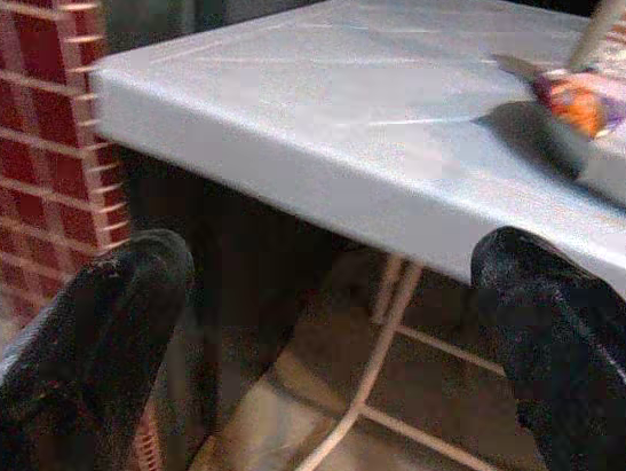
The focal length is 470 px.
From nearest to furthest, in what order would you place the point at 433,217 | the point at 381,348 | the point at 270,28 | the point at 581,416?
the point at 581,416
the point at 433,217
the point at 270,28
the point at 381,348

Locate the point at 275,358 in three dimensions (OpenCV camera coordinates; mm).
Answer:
(-79, 251, 957)

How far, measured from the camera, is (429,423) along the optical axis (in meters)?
0.89

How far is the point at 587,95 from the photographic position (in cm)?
24.3

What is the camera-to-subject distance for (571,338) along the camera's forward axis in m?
0.07

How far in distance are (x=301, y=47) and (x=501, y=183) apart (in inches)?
8.38

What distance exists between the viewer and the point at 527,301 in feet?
0.26

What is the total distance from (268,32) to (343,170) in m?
0.22

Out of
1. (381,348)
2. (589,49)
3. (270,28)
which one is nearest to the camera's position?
(589,49)

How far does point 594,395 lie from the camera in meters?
0.06

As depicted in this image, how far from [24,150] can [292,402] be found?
27.31 inches

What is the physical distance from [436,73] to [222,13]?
19.2 cm

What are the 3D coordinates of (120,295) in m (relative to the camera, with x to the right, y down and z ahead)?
(-0.029, 0.009, 0.069)

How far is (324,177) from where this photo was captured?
0.784 ft

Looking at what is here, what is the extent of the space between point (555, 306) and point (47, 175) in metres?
0.37

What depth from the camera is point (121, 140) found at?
28.0cm

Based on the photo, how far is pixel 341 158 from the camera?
0.24 meters

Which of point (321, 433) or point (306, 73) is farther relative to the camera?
point (321, 433)

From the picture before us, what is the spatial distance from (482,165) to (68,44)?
257mm

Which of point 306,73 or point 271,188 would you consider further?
point 306,73

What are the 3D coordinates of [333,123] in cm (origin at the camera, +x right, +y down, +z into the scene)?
(1.2, -6.6, 27.3)

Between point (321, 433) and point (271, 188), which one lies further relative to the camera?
point (321, 433)

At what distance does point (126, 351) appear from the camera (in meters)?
0.07
